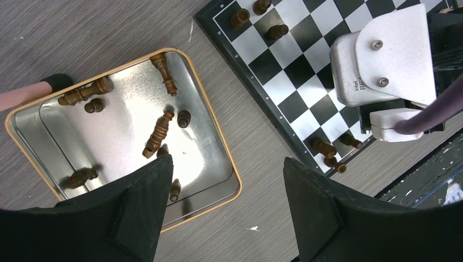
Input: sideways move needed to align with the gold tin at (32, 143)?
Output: left by 20.5 cm
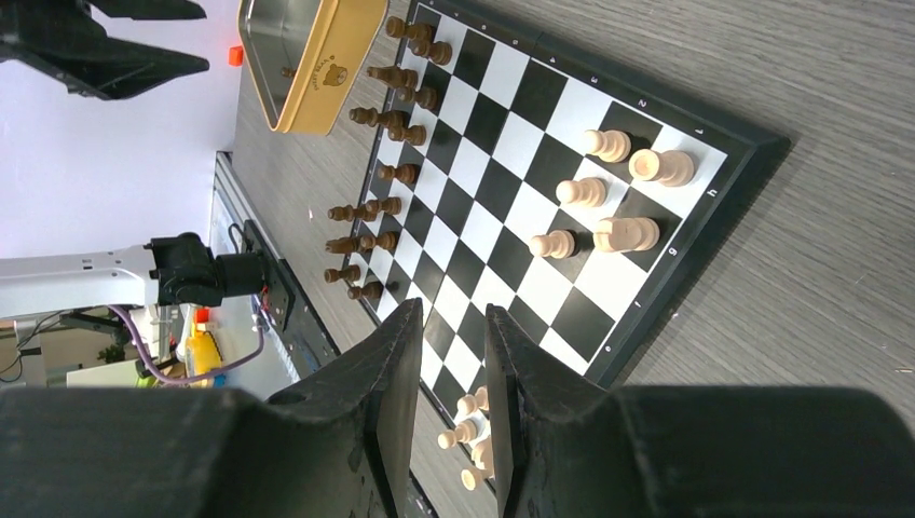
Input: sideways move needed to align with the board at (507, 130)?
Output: right by 3.2 cm
